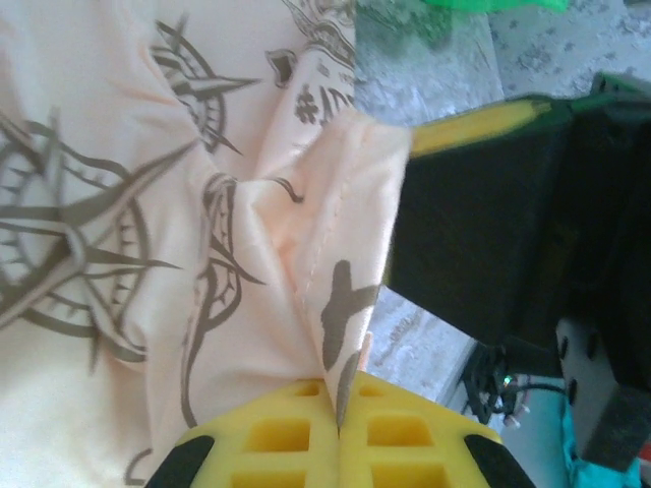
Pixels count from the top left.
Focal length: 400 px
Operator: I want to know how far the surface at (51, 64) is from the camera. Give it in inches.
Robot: About 4.9 inches.
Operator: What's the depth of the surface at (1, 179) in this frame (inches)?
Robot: About 4.1 inches.
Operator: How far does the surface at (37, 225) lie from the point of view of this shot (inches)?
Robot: About 4.3 inches.
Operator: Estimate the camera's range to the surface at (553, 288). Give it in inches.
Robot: About 3.7 inches.
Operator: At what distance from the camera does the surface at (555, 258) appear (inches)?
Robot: About 3.6 inches.
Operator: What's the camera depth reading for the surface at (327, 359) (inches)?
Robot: About 3.1 inches.
